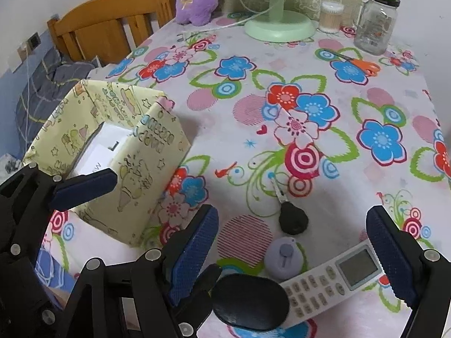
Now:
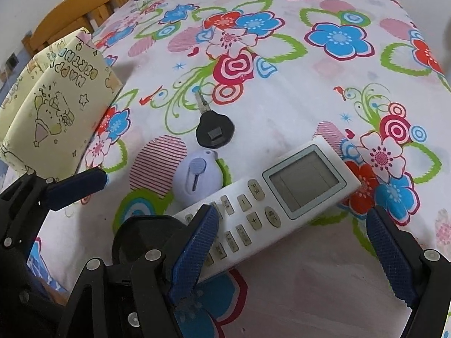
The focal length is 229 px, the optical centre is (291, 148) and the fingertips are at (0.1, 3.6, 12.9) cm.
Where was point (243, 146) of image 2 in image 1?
[315, 235]
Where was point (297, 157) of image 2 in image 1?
[355, 253]
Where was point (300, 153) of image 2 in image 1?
[357, 250]
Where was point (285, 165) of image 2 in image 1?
[348, 257]
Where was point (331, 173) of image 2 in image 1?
[374, 263]
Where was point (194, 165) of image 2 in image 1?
[284, 250]
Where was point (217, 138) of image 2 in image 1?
[297, 227]
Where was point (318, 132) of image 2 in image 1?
[365, 230]
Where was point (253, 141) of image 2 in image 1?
[322, 233]
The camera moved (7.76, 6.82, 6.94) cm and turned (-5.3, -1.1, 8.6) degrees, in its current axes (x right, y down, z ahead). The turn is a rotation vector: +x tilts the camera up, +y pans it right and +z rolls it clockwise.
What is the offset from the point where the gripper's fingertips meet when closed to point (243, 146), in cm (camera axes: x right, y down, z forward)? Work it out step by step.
Match in image 1: (315, 235)
Lens distortion: small
Without the rotation = (315, 235) rotated by (5.3, 1.1, -8.6) degrees = (330, 207)
Parallax in x = 330 - 243 = 87 px
Pixels from centre = 330 - 291 = 39 px
Depth = (focal length * move right - pixels from centre * move ahead) / parallax = (229 * 7.76 - 39 * 6.94) / 87 = (1777.04 - 270.66) / 87 = 1506.38 / 87 = 17.3 cm
Right of the camera = (x - centre x) * depth / focal length = (243 - 291) * 17.3 / 229 = -3.6 cm
Down from the camera = (y - centre y) * depth / focal length = (146 - 148) * 17.3 / 229 = -0.2 cm
Offset = (right, down, depth) - fingertips = (-3.6, -0.2, 17.3) - (0.1, 3.6, 12.9) = (-3.7, -3.8, 4.4) cm
Would closing now pinch that exact spot? no
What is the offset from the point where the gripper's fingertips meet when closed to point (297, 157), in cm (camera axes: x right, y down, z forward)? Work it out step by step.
Match in image 1: (355, 253)
Lens distortion: too large to triangulate
Depth: about 14.2 cm
Right of the camera = (x - centre x) * depth / focal length = (297 - 291) * 14.2 / 229 = 0.4 cm
Down from the camera = (y - centre y) * depth / focal length = (157 - 148) * 14.2 / 229 = 0.6 cm
Offset = (right, down, depth) - fingertips = (0.4, 0.6, 14.2) - (0.1, 3.6, 12.9) = (0.3, -3.0, 1.3) cm
Would closing now pinch that exact spot? no
